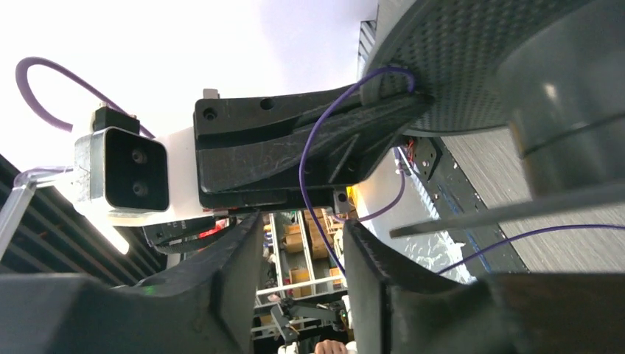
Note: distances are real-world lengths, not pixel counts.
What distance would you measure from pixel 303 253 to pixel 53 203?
273.9cm

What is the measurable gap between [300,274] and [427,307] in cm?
416.3

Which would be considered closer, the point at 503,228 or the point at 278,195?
the point at 278,195

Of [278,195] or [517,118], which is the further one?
[278,195]

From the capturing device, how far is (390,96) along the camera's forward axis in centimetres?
14.3

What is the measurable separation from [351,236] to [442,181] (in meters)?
0.409

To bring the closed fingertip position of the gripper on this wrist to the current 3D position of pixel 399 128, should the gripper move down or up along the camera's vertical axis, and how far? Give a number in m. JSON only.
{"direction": "up", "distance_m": 0.045}

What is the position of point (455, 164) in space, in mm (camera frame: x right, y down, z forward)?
(200, -23, 434)

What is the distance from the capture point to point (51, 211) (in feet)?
7.535

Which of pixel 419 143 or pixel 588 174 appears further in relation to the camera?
pixel 419 143

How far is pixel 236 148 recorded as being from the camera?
0.171 metres

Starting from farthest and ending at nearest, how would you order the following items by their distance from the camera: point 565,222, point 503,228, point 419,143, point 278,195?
point 419,143 > point 503,228 > point 565,222 > point 278,195

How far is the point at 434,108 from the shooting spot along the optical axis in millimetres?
154

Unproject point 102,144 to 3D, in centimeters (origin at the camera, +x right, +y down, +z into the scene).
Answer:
(-10.0, -1.8, 15.4)

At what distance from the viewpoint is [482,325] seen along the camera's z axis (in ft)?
0.113

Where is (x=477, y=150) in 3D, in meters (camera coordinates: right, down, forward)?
(0.204, -0.036, 0.382)

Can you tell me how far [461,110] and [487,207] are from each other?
0.270 meters

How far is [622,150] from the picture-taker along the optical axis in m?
0.091

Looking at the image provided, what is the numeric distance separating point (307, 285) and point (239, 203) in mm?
3906

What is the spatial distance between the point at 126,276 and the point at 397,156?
10.762ft

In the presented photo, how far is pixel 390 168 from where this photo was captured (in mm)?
690

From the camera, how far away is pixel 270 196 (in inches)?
7.37

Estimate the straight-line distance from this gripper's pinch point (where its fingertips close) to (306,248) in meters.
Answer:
4.089

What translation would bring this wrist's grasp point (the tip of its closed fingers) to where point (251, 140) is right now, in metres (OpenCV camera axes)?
(-0.028, -0.040, 0.027)

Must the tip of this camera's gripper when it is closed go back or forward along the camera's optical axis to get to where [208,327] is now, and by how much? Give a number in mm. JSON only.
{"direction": "back", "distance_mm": 87}

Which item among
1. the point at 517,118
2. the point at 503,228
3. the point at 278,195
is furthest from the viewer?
the point at 503,228

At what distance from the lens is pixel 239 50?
0.716 metres
